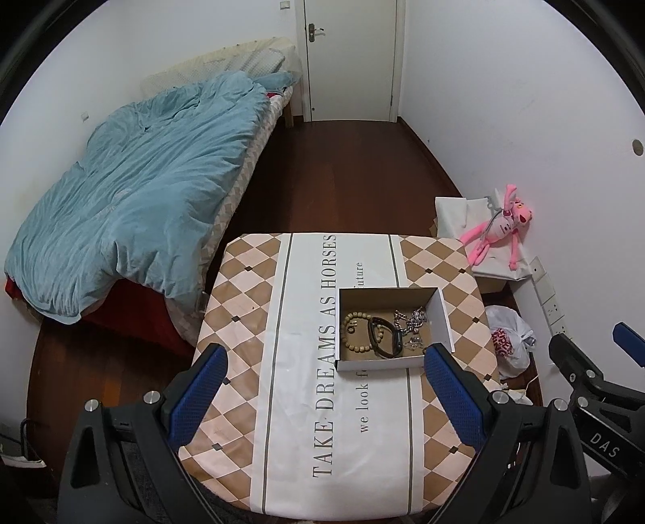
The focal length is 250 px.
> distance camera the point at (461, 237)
Roughly 87 cm from the viewpoint.
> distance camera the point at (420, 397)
Roughly 35 cm from the viewpoint.
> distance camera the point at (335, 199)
Roughly 135 cm from the viewpoint.
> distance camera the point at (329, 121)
Roughly 213 cm from the viewpoint.
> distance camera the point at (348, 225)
Roughly 123 cm from the viewpoint.
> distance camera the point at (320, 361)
Roughly 40 cm from the viewpoint.
